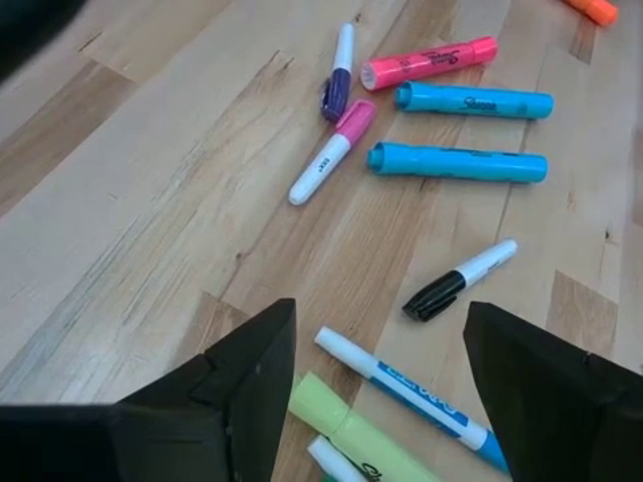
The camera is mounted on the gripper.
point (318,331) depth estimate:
207 millimetres
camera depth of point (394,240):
240 millimetres
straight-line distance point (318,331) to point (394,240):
69 millimetres
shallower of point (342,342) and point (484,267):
point (342,342)
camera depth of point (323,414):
178 millimetres
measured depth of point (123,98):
238 millimetres
